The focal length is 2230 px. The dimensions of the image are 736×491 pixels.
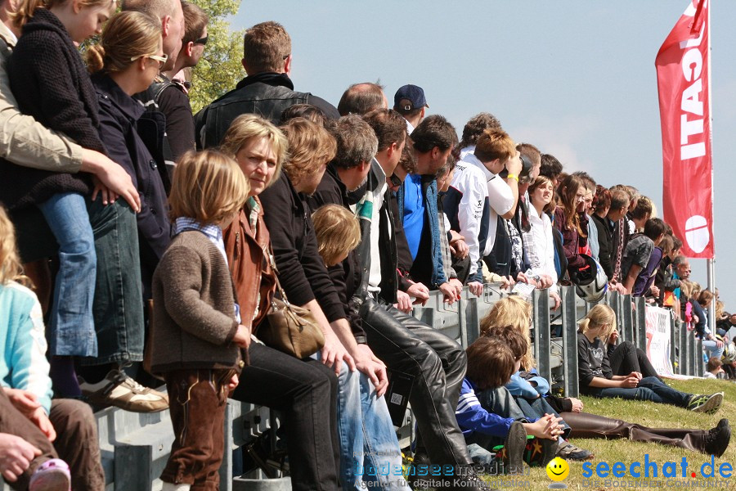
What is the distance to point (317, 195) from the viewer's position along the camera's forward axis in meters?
12.1

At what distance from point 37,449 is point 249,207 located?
3192 millimetres

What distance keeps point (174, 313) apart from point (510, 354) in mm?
6655

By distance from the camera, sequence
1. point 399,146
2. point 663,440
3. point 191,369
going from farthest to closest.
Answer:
1. point 663,440
2. point 399,146
3. point 191,369

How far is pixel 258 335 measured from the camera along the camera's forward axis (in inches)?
393

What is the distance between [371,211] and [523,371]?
156 inches

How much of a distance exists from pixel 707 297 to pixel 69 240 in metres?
40.8

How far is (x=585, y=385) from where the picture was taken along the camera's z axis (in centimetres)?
2361

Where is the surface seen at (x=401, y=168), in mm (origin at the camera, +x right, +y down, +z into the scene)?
(227, -530, 15312)

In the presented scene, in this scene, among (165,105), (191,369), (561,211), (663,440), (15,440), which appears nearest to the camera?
(15,440)

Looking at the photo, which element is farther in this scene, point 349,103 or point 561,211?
point 561,211

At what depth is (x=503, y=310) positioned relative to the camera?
16.8m

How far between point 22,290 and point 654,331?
25.7 meters

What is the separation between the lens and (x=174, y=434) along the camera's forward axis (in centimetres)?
873

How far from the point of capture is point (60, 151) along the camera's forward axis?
8648mm

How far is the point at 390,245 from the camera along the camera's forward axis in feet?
44.3

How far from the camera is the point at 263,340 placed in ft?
32.7

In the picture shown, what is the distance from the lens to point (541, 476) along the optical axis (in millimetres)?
14453

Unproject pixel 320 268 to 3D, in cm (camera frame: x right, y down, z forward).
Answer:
(-23, 11, 1091)

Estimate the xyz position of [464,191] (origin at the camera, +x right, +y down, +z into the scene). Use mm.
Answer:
(815, -451, 18781)

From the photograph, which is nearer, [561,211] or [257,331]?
[257,331]

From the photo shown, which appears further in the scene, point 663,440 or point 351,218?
point 663,440

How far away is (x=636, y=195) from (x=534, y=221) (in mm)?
12151
